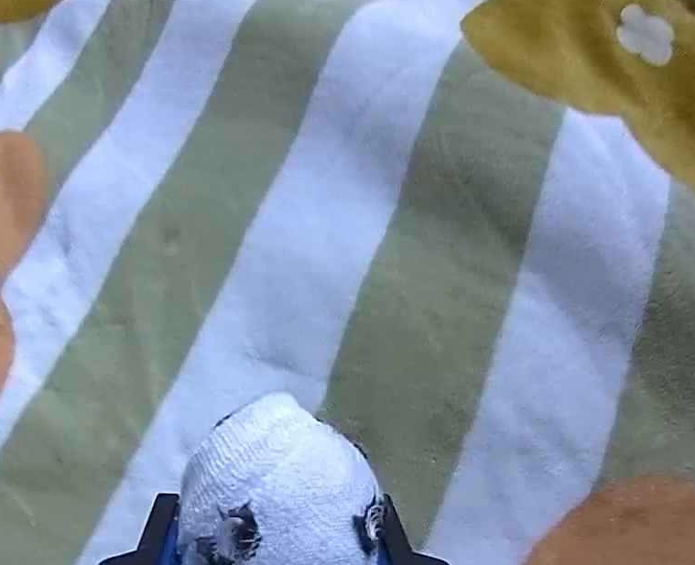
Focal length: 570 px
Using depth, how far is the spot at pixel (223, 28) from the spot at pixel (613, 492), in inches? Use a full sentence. A string stretched from the spot at pixel (223, 28) to the spot at pixel (613, 492) would measure 13.3 inches.
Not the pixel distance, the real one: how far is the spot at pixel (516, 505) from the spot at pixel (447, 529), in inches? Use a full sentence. Measured in 3D, the distance from the spot at pixel (516, 505) to the spot at pixel (447, 529) is 1.2 inches.
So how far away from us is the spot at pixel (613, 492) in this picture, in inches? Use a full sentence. The camera sees the spot at pixel (613, 492) at a depth of 8.2 inches.
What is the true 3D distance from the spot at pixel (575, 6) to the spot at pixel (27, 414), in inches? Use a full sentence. The segment joining the spot at pixel (575, 6) and the spot at pixel (27, 414) has a length of 16.2 inches.
